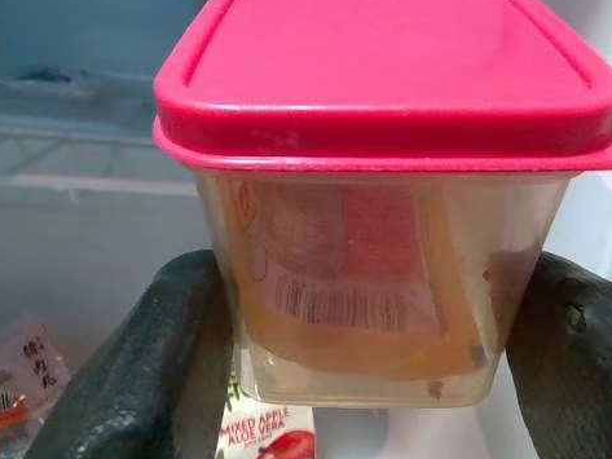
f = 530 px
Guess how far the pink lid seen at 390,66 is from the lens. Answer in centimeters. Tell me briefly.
Looking through the camera, the pink lid seen at 390,66 is about 7.2 cm away.
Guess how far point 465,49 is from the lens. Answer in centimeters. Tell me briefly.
Looking through the camera, point 465,49 is about 8.0 cm away.
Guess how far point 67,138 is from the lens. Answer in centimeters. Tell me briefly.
Looking through the camera, point 67,138 is about 29.5 cm away.
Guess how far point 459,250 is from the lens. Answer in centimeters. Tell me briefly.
Looking through the camera, point 459,250 is about 7.6 cm away.
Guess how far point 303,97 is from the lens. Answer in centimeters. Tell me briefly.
Looking through the camera, point 303,97 is about 6.3 cm away.
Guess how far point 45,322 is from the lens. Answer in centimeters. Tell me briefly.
Looking through the camera, point 45,322 is about 27.7 cm away.
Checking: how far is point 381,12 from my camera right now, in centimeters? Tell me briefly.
In this image, the depth of point 381,12 is roughly 9.7 cm.
